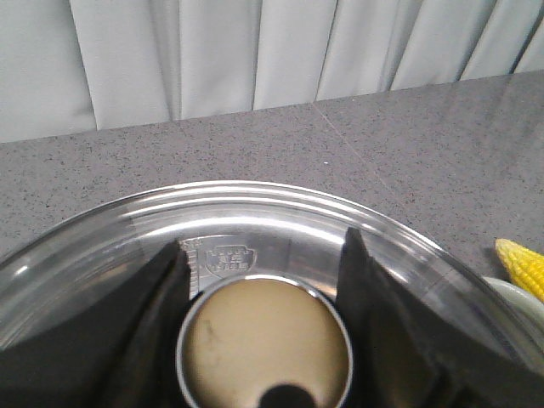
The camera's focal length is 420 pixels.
Please report the distance between the lens and the round tan lid knob @ (264, 348). A rough figure will do. 4 inches
Estimate the real-world distance between pixel (274, 82) and the round tan lid knob @ (264, 348). A rough figure will do. 19 inches
Can you see whether pixel (274, 82) or pixel (264, 378) is farther from the camera? pixel (274, 82)
Of pixel (357, 129) and pixel (41, 259), is the latter farther from the camera? Answer yes or no. no
Please report the distance between the lens and pixel (157, 106). A rough figure will do. 19 inches
